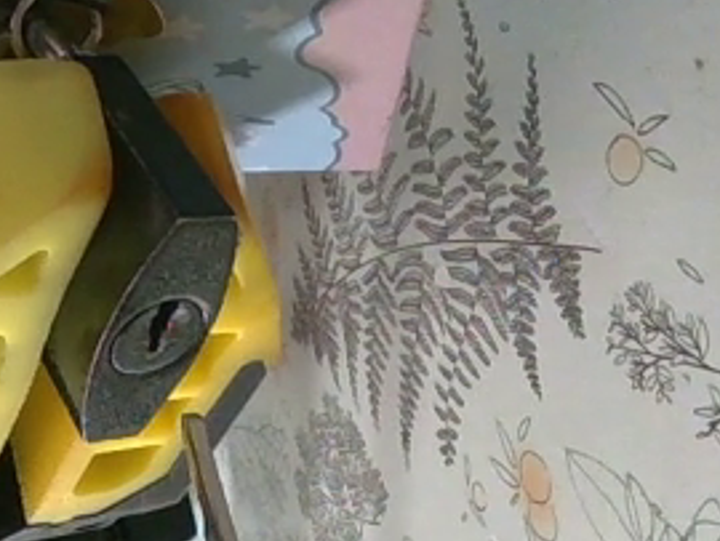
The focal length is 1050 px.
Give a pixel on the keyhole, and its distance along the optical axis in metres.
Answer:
(161, 329), 0.106 metres

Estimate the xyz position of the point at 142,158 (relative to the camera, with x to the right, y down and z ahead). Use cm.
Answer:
(-2.0, -1.0, 9.7)

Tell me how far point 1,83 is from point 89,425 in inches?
1.53

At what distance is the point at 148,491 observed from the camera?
14.3 cm

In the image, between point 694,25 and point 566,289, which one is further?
point 566,289

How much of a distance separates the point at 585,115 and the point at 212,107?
0.08m

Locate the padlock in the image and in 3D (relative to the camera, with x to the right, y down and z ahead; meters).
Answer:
(134, 262), at (-0.022, -0.001, 0.098)

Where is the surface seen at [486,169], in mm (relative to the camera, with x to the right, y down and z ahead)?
(24, -19, 204)

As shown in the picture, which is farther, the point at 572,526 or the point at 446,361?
the point at 446,361

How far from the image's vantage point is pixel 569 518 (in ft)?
0.63

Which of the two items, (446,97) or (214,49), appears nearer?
(214,49)

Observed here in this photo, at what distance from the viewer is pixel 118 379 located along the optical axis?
0.11 m

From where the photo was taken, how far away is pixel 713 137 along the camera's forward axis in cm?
14.7

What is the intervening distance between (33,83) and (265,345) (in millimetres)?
45

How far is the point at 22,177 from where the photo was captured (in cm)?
9.6

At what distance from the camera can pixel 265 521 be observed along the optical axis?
14.94 inches

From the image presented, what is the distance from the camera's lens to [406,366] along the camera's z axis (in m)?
0.25

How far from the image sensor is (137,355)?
0.11 metres

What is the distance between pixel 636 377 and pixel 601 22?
0.06 metres
